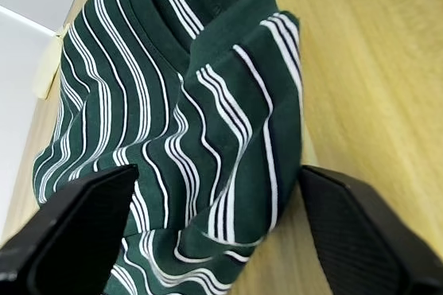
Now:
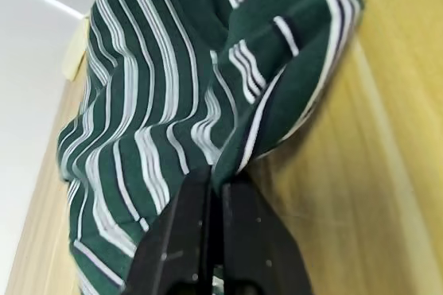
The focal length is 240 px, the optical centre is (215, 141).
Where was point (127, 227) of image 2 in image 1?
hidden
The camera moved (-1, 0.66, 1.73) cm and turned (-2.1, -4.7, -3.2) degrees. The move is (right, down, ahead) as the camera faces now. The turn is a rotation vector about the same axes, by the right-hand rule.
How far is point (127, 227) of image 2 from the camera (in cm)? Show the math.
Same point in image 1: hidden, so can't triangulate
Estimated depth ≈ 14.5 cm
